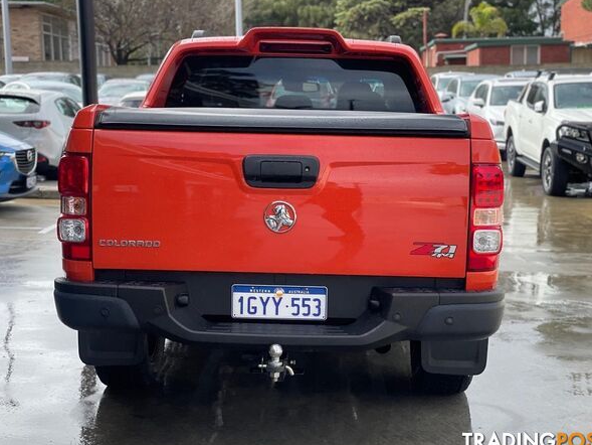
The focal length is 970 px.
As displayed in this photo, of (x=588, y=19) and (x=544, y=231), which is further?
(x=588, y=19)

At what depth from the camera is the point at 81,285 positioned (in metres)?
4.49

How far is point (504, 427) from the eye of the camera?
4826 millimetres

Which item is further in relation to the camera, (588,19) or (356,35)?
(356,35)

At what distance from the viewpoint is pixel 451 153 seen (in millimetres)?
4372

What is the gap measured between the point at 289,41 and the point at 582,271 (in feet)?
13.8

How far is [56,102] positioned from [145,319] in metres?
11.7

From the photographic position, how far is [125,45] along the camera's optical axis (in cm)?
5292

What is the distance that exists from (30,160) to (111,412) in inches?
316

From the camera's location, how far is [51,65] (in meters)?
51.1

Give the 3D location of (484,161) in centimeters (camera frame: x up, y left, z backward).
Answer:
(27, -85, -439)

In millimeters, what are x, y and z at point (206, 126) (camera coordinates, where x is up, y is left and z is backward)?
(430, 401, -4361)

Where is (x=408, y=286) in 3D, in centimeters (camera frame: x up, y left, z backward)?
(-29, -52, -448)

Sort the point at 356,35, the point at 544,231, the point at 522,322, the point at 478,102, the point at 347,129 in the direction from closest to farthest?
1. the point at 347,129
2. the point at 522,322
3. the point at 544,231
4. the point at 478,102
5. the point at 356,35

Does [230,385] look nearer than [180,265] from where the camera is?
No

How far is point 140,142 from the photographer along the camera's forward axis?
438cm

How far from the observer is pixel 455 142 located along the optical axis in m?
4.38

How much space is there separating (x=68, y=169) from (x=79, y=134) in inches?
6.8

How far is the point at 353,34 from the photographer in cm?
7318

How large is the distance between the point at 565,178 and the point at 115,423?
35.5ft

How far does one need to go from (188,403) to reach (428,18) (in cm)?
7153

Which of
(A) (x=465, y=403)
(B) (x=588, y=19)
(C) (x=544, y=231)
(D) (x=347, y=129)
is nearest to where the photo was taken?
(D) (x=347, y=129)

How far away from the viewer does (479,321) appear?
4.49 metres
